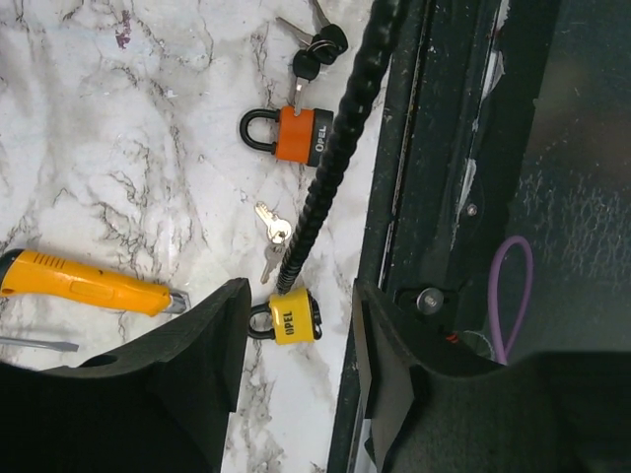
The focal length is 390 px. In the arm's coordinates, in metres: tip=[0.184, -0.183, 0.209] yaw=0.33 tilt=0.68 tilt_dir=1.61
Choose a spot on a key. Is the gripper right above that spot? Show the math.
Key: at (279, 229)
Going straight down, the gripper lands at: (260, 213)
Gap right in the image ≈ 0.016 m
Gap up in the image ≈ -0.015 m
Image right, in the arm's axes = (cos(yaw), sin(yaw)) = (cos(0.33), sin(0.33)) = (0.946, 0.324)
Image up, in the arm's axes = (-sin(yaw), cos(yaw)) = (-0.324, 0.946)
Move = gap right × image right + gap up × image up = 0.016 × (0.946, 0.324) + (-0.015) × (-0.324, 0.946) = (0.020, -0.009) m
Target = tip + move = (0.184, -0.183) + (0.020, -0.009) = (0.204, -0.192) m
Length of the move = √(0.020² + (-0.009)²) = 0.022 m
Lined up (within 0.02 m)? 0.022 ≥ 0.02, so no
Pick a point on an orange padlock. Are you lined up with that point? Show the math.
Orange padlock: at (303, 133)
Going straight down, the gripper lands at: (260, 213)
Gap right in the image ≈ 0.033 m
Gap up in the image ≈ 0.066 m
Image right, in the arm's axes = (cos(yaw), sin(yaw)) = (cos(0.33), sin(0.33)) = (0.946, 0.324)
Image up, in the arm's axes = (-sin(yaw), cos(yaw)) = (-0.324, 0.946)
Move = gap right × image right + gap up × image up = 0.033 × (0.946, 0.324) + 0.066 × (-0.324, 0.946) = (0.010, 0.073) m
Target = tip + move = (0.184, -0.183) + (0.010, 0.073) = (0.194, -0.110) m
Length of the move = √(0.010² + 0.073²) = 0.074 m
Lined up (within 0.02 m)? 0.074 ≥ 0.02, so no
